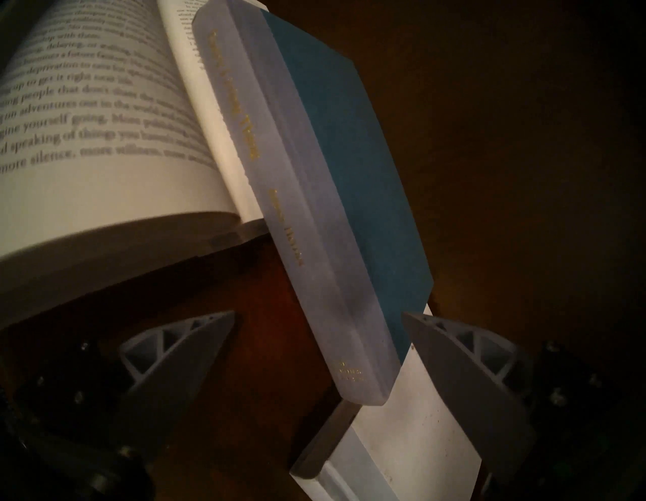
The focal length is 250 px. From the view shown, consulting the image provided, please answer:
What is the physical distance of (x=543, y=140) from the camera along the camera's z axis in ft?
0.520

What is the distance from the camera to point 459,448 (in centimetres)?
20.7

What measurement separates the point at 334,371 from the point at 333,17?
1.054 ft

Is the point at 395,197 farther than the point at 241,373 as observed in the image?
Yes

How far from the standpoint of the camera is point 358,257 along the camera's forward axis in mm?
137

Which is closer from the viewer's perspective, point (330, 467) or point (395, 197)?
point (330, 467)

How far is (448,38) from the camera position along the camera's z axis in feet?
0.564

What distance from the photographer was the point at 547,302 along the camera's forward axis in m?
0.189

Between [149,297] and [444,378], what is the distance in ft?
0.403

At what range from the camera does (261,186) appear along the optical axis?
0.121 metres

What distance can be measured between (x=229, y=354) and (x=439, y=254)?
0.210 metres

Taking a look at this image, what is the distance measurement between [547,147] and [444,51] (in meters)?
0.116

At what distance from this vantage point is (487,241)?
0.685 feet

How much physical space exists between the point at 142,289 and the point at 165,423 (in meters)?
0.062

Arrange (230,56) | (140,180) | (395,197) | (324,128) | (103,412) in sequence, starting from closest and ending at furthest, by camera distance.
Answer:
(103,412)
(140,180)
(230,56)
(324,128)
(395,197)

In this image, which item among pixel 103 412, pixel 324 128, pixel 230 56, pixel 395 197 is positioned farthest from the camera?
pixel 395 197

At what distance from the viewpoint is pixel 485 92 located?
0.566ft

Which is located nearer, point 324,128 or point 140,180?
point 140,180

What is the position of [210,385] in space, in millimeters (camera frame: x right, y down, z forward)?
(-51, 64, 107)

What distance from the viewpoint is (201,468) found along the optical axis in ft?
0.293

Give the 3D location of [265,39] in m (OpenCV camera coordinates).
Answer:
(-0.030, -0.117, 0.121)

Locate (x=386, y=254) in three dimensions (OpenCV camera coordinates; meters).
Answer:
(0.047, 0.004, 0.169)

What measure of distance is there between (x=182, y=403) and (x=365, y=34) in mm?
306
